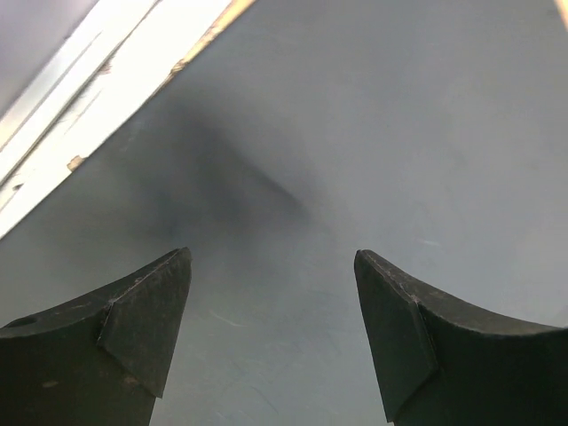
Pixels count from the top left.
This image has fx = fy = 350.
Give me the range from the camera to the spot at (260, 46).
6.0 inches
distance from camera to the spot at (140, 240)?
6.3 inches
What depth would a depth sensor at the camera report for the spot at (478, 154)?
7.4 inches
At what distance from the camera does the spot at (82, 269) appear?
6.1 inches
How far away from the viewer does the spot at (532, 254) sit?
8.5 inches
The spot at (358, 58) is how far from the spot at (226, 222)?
3.9 inches
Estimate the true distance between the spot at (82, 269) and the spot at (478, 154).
8.2 inches
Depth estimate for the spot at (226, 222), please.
6.5 inches
